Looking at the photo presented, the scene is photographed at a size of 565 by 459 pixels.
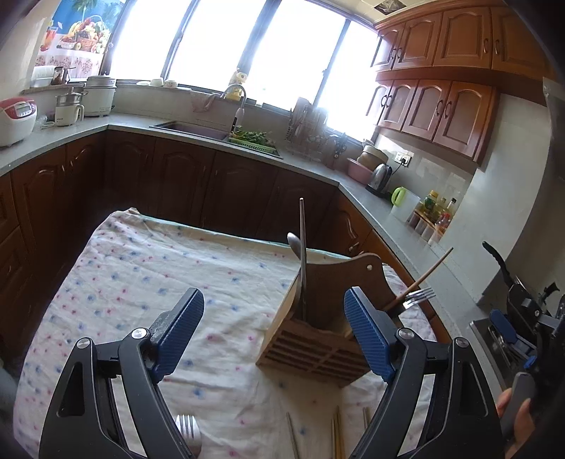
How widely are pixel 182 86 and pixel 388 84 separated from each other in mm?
1645

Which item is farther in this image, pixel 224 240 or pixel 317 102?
pixel 317 102

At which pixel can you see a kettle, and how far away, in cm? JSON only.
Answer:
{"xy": [379, 176], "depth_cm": 128.0}

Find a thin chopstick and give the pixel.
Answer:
[302,247]

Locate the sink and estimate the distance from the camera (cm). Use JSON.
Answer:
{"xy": [190, 127], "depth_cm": 135.1}

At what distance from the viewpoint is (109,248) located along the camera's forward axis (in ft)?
1.048

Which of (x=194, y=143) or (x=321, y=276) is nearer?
(x=321, y=276)

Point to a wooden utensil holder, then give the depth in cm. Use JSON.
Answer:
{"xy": [317, 335], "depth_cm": 20.3}

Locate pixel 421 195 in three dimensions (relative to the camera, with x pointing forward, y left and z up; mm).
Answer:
(1179, -982, 239)

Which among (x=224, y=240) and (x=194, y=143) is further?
(x=194, y=143)

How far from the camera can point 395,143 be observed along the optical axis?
4.924 feet

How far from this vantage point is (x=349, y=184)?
1279 mm

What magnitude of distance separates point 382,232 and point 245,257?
58.7cm

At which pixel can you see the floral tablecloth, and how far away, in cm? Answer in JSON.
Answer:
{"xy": [141, 282], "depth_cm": 29.5}

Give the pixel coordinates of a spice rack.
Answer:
(434,218)

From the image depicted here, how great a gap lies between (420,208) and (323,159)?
0.796 meters

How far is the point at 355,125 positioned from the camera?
5.533 ft

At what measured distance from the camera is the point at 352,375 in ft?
0.760

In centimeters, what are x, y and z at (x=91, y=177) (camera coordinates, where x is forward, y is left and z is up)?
(90.8, 103.9, 31.1)

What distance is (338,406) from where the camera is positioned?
222 mm

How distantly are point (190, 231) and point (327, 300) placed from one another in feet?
1.042

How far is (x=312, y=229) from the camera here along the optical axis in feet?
4.455

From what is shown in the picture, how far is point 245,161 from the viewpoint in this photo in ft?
3.645
